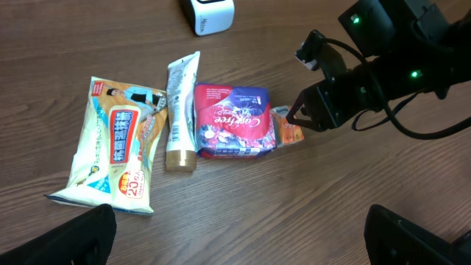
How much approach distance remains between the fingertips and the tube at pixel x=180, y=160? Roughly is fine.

The tube at pixel x=180, y=160 is 9 inches ahead.

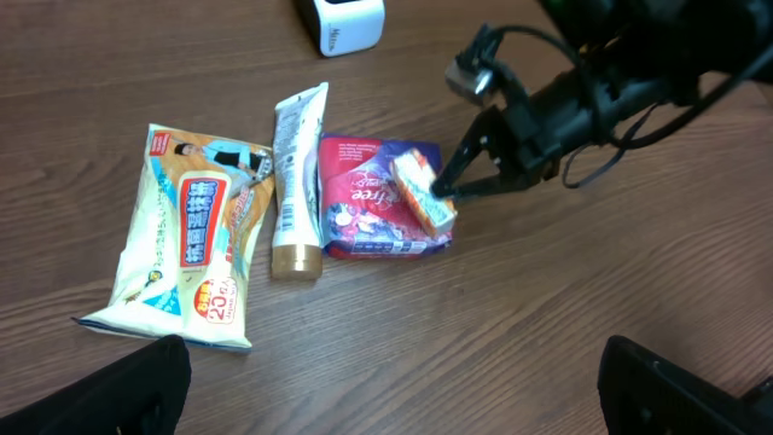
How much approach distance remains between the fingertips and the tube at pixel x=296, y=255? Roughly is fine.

The tube at pixel x=296, y=255 is 9 inches ahead.

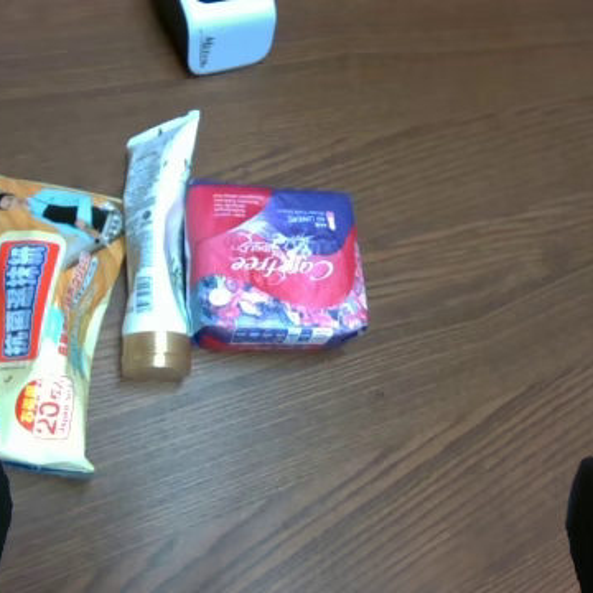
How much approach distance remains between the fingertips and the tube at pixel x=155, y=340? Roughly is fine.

The tube at pixel x=155, y=340 is 9 inches ahead.

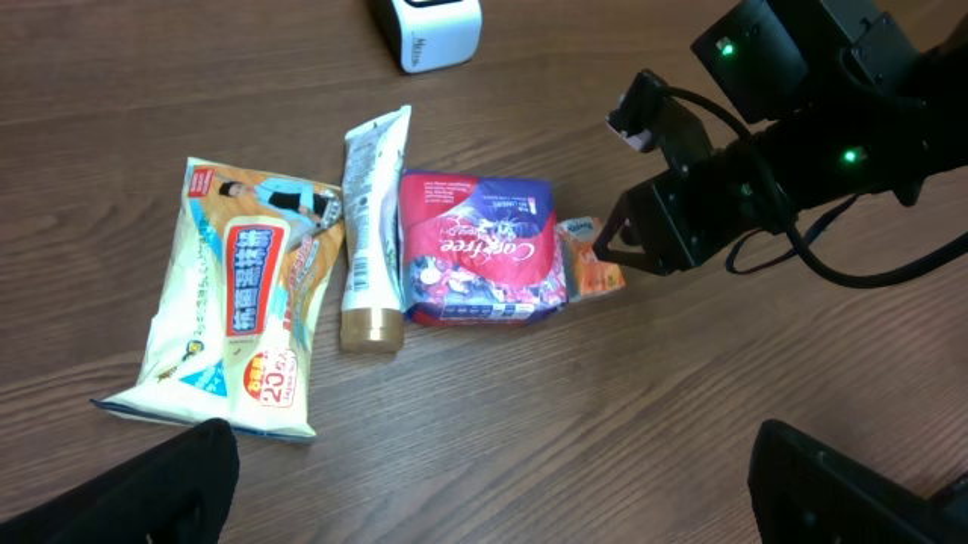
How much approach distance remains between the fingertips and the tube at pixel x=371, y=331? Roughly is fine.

The tube at pixel x=371, y=331 is 9 inches ahead.

